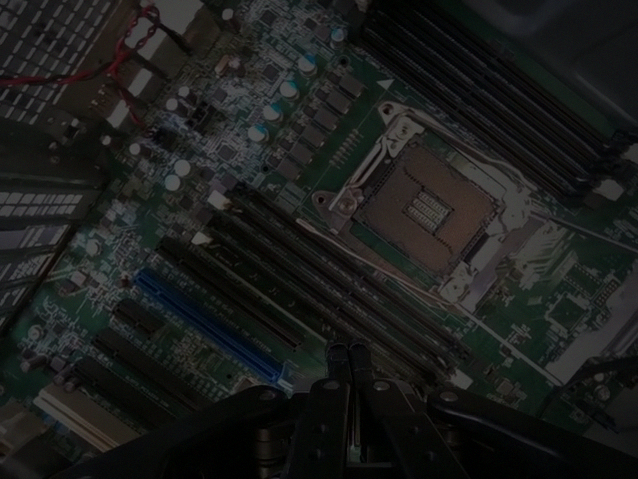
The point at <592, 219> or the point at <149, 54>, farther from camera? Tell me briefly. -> the point at <592, 219>
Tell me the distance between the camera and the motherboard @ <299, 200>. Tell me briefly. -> Looks like 8.0 inches.
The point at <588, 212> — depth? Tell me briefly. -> It's 7.8 inches away.
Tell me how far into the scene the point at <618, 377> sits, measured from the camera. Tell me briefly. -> Estimated at 8.0 inches.
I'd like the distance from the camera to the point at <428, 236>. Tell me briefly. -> That's 7.9 inches.
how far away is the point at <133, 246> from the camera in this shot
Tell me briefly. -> 8.2 inches or so.
